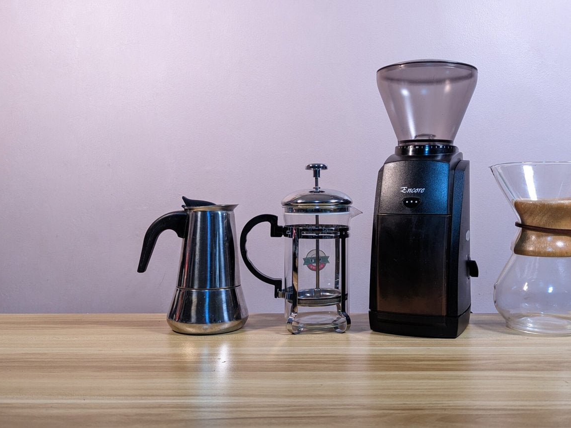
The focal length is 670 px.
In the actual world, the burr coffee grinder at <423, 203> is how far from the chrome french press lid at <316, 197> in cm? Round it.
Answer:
~13 cm
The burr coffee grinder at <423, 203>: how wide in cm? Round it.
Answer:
The burr coffee grinder at <423, 203>: about 11 cm.
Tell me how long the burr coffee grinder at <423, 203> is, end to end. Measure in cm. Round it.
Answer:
I'd put the burr coffee grinder at <423, 203> at 35 cm.
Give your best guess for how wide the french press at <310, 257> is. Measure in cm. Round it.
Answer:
Approximately 13 cm.
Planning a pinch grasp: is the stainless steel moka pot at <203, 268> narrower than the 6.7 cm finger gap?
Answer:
no
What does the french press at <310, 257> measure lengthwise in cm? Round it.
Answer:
21 cm.
